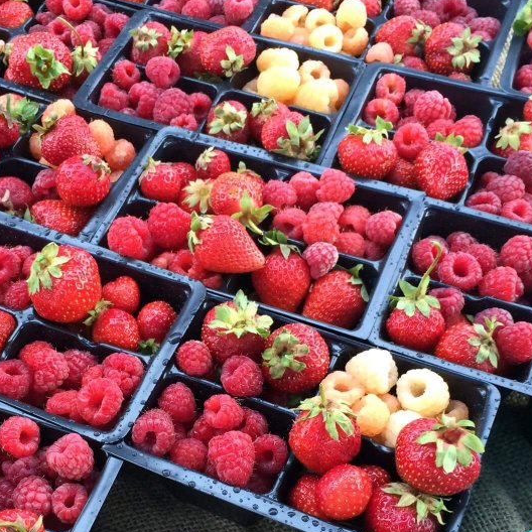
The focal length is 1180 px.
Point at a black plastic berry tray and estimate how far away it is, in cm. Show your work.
Location: (280, 423)
Endpoints: (110, 447), (469, 491)
Apparent size = √((469 - 110)² + (491 - 447)²) = 362 px
True size ≈ 15.0 cm
Depth = focal length × true size / apparent size = 1180 × 15.0 / 362 = 48.9 cm
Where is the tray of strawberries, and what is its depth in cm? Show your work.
Location: (315, 434)
Endpoints: (157, 385), (471, 484)
Apparent size = √((471 - 157)² + (484 - 385)²) = 329 px
True size ≈ 13.9 cm
Depth = focal length × true size / apparent size = 1180 × 13.9 / 329 = 49.9 cm
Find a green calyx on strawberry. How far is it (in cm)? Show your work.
Location: (452, 442)
Endpoints: (421, 433), (482, 453)
Apparent size = √((482 - 421)² + (453 - 433)²) = 64 px
True size ≈ 2.5 cm
Depth = focal length × true size / apparent size = 1180 × 2.5 / 64 = 46.1 cm
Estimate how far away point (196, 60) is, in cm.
66.2
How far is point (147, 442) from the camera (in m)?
0.497
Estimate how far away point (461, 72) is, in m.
0.661
